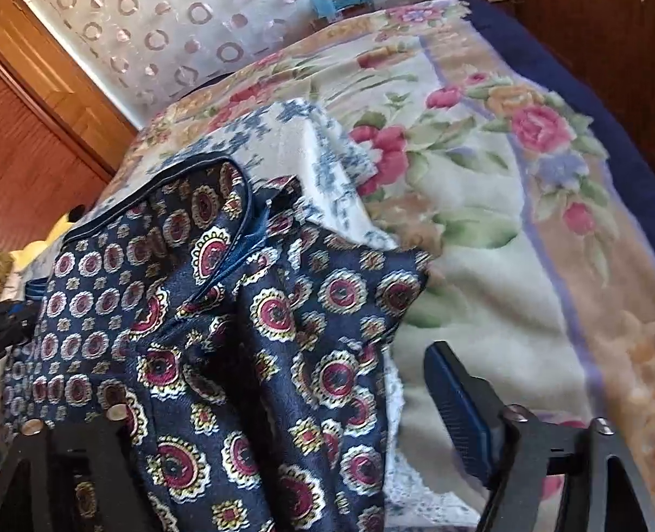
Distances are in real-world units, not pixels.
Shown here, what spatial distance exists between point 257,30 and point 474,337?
181.0 centimetres

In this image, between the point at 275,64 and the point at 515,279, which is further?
the point at 275,64

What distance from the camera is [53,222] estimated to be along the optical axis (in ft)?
2.937

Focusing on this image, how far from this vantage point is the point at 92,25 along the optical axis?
124.6cm

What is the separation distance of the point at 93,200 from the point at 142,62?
106.4 cm

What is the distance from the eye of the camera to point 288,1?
4.384 ft

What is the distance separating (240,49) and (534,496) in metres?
2.000

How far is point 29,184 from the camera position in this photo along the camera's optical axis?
0.808 meters

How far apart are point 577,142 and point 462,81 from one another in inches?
11.41

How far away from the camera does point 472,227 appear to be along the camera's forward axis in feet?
1.238

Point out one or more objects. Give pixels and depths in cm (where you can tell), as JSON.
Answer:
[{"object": "pink-flowered bedspread", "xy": [511, 213], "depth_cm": 36.8}, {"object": "garment", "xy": [267, 365]}]

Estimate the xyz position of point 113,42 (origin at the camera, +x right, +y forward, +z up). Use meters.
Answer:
(-1.229, 1.377, 1.307)

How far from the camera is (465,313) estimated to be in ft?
1.083

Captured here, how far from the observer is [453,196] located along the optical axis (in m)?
0.414

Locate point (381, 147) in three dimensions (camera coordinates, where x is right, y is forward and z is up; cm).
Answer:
(9.0, 54.2, 19.7)

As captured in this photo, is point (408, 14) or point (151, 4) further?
point (151, 4)

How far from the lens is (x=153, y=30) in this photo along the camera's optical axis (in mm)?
1373

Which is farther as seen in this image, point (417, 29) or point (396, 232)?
point (417, 29)
